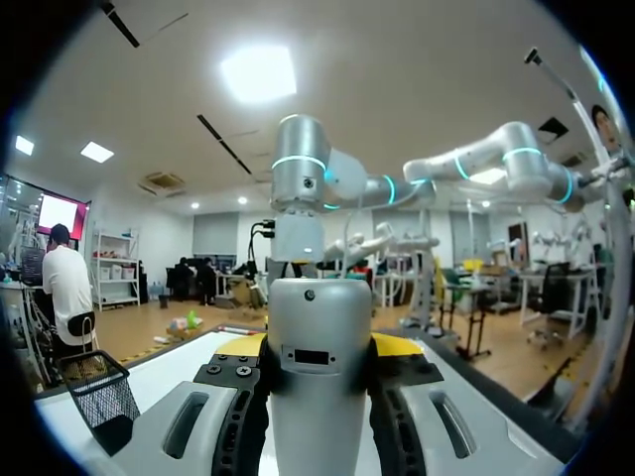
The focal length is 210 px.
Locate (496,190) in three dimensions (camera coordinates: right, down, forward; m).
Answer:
(4.044, -1.275, 3.531)

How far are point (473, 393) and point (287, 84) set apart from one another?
87.18 inches

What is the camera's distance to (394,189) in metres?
0.578

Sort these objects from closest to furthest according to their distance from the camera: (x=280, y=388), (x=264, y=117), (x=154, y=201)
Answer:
(x=280, y=388) → (x=264, y=117) → (x=154, y=201)

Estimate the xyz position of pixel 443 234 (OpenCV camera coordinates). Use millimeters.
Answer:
(2718, -250, 4208)

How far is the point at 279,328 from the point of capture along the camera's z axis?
0.080 m

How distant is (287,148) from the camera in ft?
1.121

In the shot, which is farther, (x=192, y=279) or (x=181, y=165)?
(x=192, y=279)

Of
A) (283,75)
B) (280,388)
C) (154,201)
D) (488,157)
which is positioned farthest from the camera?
(154,201)

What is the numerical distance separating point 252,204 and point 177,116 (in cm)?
332.2

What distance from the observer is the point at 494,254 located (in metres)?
3.101

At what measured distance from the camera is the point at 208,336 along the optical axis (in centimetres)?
48.8

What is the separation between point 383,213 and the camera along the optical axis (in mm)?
4947

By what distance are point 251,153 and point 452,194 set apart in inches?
165.40

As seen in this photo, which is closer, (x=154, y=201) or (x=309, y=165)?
(x=309, y=165)

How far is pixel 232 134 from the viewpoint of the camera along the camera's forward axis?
2.261 meters

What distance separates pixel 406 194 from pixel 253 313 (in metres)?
3.935

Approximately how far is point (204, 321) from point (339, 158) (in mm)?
3534

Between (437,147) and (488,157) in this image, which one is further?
(437,147)

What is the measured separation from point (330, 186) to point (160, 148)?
3210 millimetres

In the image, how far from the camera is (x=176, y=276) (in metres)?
4.534

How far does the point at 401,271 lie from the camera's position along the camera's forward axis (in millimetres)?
4536

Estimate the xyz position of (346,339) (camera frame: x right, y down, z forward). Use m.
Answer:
(0.009, 0.037, 0.076)
